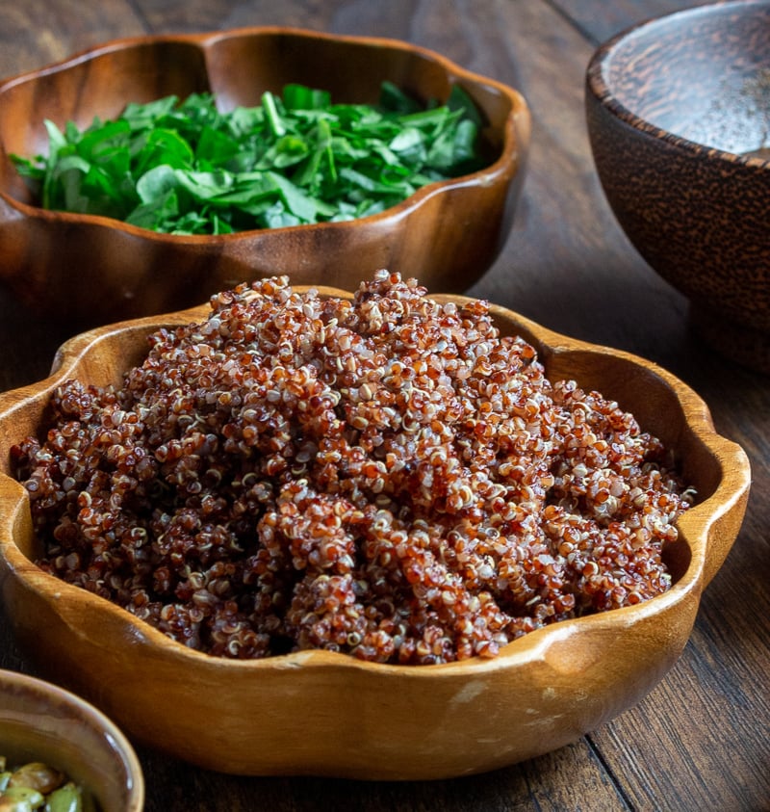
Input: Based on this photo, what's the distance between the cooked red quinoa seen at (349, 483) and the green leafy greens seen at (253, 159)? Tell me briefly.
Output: Close to 0.171 m.
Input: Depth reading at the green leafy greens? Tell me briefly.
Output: Roughly 0.460 m.
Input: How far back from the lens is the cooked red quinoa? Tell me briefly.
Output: 0.313 m from the camera.
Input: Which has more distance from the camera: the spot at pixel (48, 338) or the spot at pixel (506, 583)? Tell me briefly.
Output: Farther: the spot at pixel (48, 338)
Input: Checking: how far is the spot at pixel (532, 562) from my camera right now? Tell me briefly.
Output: It's roughly 0.316 m from the lens.
